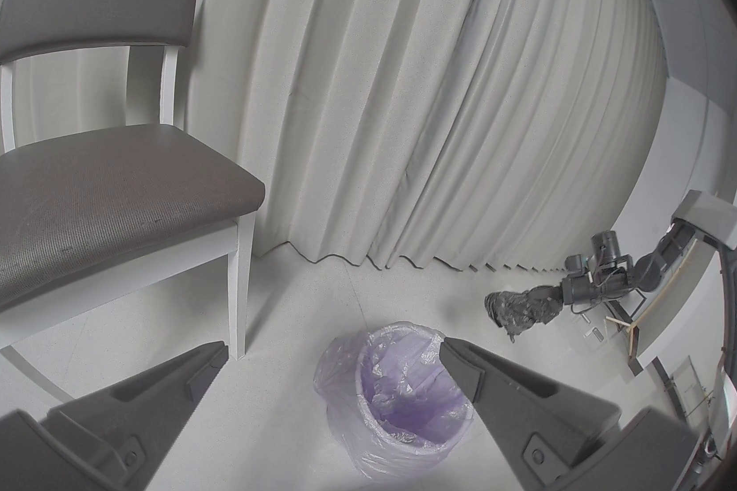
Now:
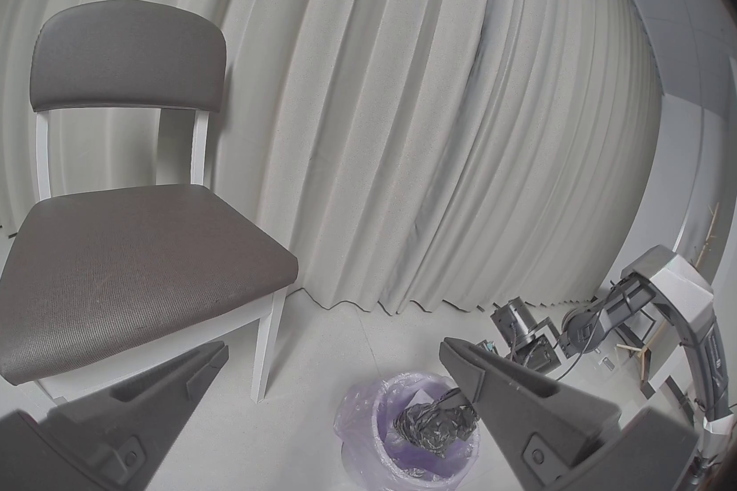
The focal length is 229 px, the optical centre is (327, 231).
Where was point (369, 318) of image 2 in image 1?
[358, 272]
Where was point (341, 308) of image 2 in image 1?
[329, 262]
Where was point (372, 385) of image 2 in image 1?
[356, 338]
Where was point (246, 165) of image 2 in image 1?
[222, 106]
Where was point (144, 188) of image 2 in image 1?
[112, 129]
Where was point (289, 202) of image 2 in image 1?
[269, 144]
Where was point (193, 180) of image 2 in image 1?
[163, 119]
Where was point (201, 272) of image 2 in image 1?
[145, 192]
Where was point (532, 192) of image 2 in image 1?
[530, 148]
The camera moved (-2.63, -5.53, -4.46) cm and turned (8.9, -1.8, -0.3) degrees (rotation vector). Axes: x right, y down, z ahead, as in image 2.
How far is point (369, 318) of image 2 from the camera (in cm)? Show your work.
In image 1: (358, 272)
Lens distortion: small
Corrected for the turn = (358, 272) rotated by (-8.9, 1.8, 0.3) degrees = (366, 311)
Shift in y = 311 - 318 = -7 px, too small to triangulate
Depth ~ 88.0 cm
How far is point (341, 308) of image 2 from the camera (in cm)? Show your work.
In image 1: (329, 262)
Lens distortion: small
Corrected for the turn = (329, 262) rotated by (-8.9, 1.8, 0.3) degrees = (336, 299)
Shift in y = 299 - 308 = -9 px, too small to triangulate
Depth ~ 89.2 cm
